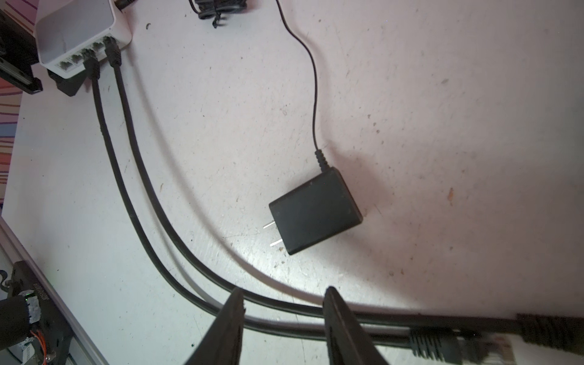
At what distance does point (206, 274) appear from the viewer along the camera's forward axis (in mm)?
188

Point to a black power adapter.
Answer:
(315, 214)

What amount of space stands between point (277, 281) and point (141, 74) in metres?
0.264

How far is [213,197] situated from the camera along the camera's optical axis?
189 millimetres

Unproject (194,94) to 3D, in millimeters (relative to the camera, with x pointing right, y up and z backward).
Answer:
(-85, 82, -204)

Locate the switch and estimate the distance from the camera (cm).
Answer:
[75, 28], 24.3 cm

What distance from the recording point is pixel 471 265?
0.111 meters

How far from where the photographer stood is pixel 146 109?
9.25 inches

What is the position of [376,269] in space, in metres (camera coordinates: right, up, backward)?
(0.062, -0.053, -0.131)

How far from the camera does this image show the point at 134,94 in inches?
9.68

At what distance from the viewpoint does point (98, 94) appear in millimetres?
274

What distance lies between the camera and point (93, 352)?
0.856 ft

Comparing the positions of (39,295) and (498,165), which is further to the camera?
(39,295)

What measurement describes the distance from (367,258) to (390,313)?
0.032 m

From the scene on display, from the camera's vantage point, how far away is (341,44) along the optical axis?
0.477 feet

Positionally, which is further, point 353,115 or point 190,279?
point 190,279

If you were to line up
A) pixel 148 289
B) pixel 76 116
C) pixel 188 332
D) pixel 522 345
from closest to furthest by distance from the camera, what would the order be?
pixel 522 345 < pixel 188 332 < pixel 148 289 < pixel 76 116

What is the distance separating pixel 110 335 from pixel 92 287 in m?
0.064

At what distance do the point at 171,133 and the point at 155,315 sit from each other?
18.0 cm
